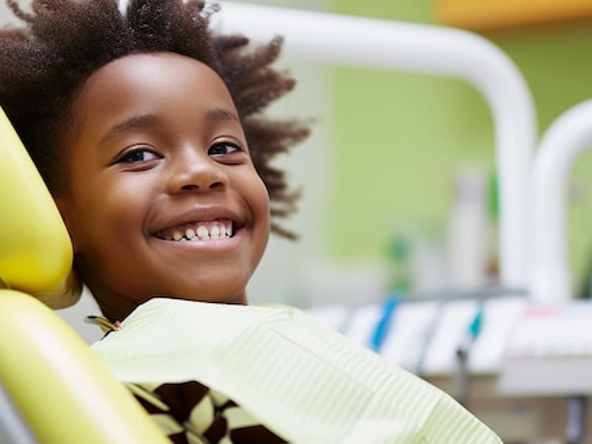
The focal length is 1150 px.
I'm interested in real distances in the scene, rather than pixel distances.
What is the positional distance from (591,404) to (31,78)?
0.81 meters

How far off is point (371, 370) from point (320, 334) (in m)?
0.05

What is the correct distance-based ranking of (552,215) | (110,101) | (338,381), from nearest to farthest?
(338,381) → (110,101) → (552,215)

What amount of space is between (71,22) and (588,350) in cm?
71

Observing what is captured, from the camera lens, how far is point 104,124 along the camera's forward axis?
0.81 meters

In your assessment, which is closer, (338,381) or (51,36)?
(338,381)

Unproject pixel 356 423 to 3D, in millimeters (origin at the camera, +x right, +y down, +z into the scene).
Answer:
(35, 118, 676)

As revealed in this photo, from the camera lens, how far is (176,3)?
35.1 inches

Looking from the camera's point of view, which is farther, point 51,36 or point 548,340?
point 548,340

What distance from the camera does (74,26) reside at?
0.85m

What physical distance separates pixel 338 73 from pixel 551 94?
575mm

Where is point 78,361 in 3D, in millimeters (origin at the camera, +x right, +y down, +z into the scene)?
(-123, 79, 650)

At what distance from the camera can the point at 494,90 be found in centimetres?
164

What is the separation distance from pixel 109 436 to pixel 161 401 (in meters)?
0.09

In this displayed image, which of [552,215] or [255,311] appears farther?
[552,215]

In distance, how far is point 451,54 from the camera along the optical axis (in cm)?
159

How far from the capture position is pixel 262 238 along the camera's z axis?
0.86 metres

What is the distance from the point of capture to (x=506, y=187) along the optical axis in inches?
63.4

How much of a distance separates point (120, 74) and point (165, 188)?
0.09m

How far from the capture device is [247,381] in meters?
0.67

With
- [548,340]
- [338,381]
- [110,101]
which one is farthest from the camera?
[548,340]

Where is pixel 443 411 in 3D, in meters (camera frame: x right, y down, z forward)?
(0.09, 0.12, 0.73)

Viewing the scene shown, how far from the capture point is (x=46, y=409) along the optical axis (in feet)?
2.08
